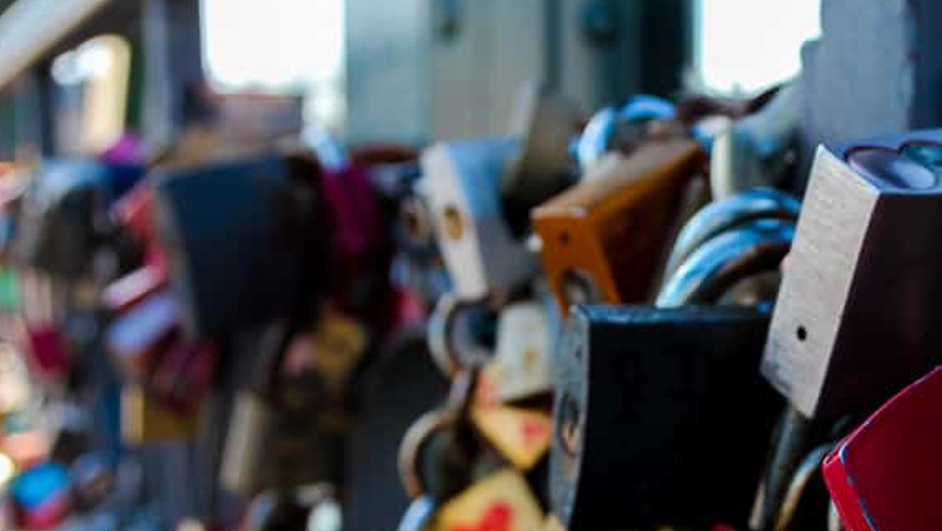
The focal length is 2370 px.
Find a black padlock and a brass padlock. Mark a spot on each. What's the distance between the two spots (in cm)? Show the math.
Black padlock: at (659, 416), depth ~ 38.4 cm
Brass padlock: at (616, 223), depth ~ 44.5 cm
Difference across the image ~ 3.5 cm
Depth difference = 44.5 - 38.4 = 6.1 cm
Distance = sqrt(difference across the image**2 + depth difference**2) = sqrt(3.5**2 + 6.1**2) = 7.0 cm
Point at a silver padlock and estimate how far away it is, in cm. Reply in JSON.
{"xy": [900, 263], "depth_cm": 36.4}
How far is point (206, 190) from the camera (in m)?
0.664
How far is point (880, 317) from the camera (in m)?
0.369
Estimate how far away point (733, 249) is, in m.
0.403
